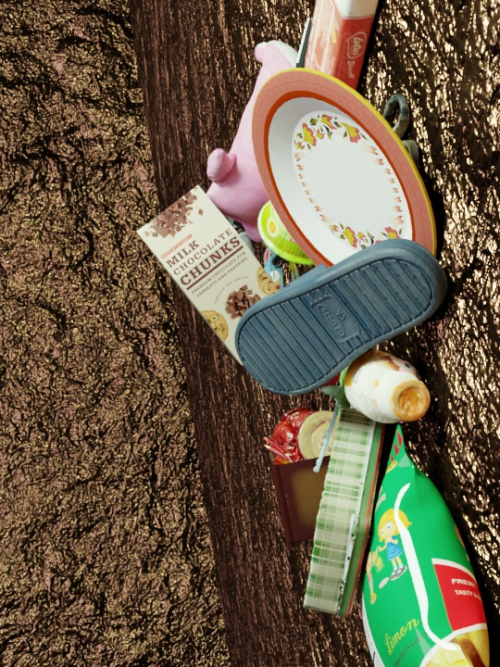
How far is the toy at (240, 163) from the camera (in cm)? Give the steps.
Edges: (283, 42), (244, 230)
Actual size ≈ 23.6 cm
Size in the image = √((283 − 244)² + (230 − 42)²) = 192 px
Focal length ≈ 850 px
Depth = focal length × actual size ÷ size in the image = 850 × 23.6 ÷ 192 = 104.5 cm
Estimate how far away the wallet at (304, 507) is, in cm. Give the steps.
Edges: (298, 461), (297, 544)
Actual size ≈ 9.2 cm
Size in the image = √((298 − 297)² + (544 − 461)²) = 83 px
Depth = focal length × actual size ÷ size in the image = 850 × 9.2 ÷ 83 = 94.2 cm
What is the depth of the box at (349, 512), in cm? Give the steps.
Edges: (361, 412), (325, 612)
Actual size ≈ 19.9 cm
Size in the image = √((361 − 325)² + (612 − 412)²) = 203 px
Depth = focal length × actual size ÷ size in the image = 850 × 19.9 ÷ 203 = 83.3 cm
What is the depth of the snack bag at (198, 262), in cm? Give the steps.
Edges: (137, 230), (238, 360)
Actual size ≈ 20.7 cm
Size in the image = √((238 − 137)² + (360 − 230)²) = 165 px
Depth = focal length × actual size ÷ size in the image = 850 × 20.7 ÷ 165 = 106.6 cm
